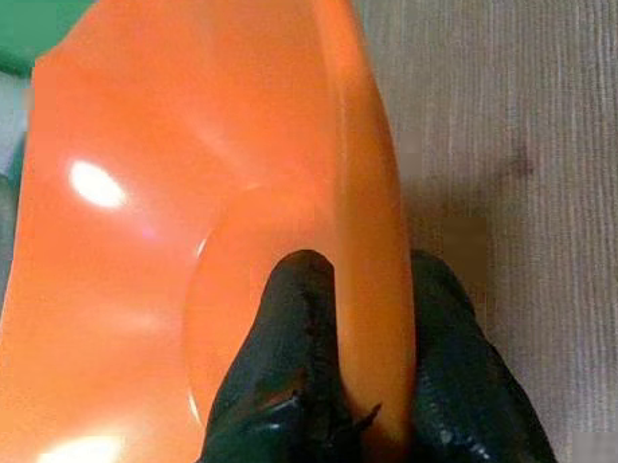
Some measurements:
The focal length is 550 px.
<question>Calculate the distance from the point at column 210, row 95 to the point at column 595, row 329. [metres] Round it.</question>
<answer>~0.11 metres</answer>
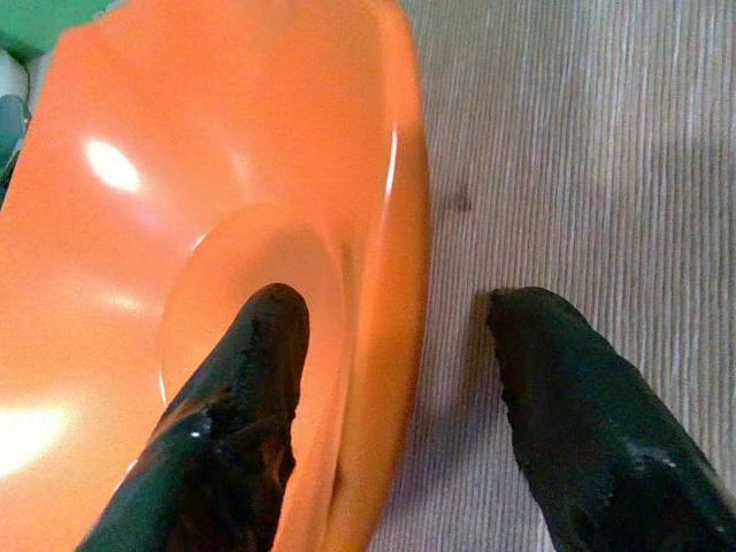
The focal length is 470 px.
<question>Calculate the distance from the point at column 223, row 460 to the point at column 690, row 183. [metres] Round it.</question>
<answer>~0.10 metres</answer>
